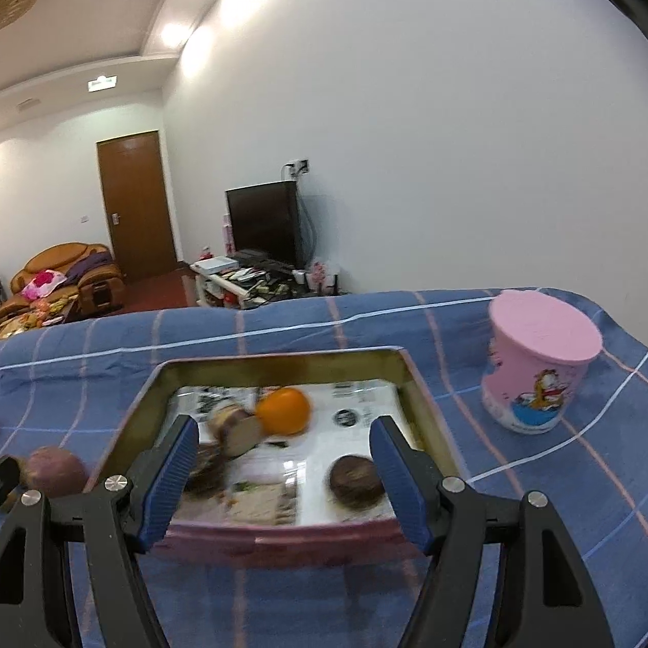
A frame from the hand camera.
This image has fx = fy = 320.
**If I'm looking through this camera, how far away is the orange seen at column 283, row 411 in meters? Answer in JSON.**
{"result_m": 0.217}

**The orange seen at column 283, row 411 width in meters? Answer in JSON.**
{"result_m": 0.037}

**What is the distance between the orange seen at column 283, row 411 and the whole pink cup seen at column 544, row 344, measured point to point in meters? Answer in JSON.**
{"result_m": 0.191}

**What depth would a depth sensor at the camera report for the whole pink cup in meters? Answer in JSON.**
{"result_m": 0.156}

